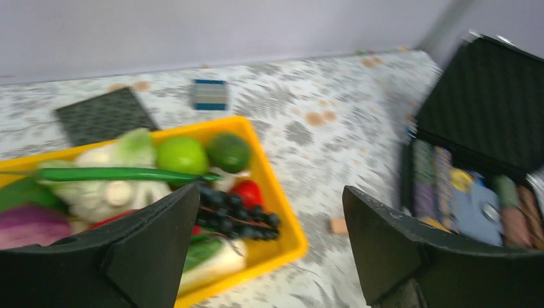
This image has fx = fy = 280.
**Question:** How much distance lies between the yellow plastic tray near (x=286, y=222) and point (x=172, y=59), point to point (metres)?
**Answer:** 0.409 meters

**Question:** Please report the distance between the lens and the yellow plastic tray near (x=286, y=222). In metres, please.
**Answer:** 0.397 meters

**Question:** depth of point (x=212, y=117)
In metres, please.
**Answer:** 0.533 meters

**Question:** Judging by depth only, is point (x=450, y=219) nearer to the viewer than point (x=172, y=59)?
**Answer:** yes

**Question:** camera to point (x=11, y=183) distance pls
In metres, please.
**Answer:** 0.336 meters

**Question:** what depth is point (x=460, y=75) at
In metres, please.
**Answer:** 0.529 meters

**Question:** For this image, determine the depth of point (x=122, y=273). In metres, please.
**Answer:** 0.077 meters

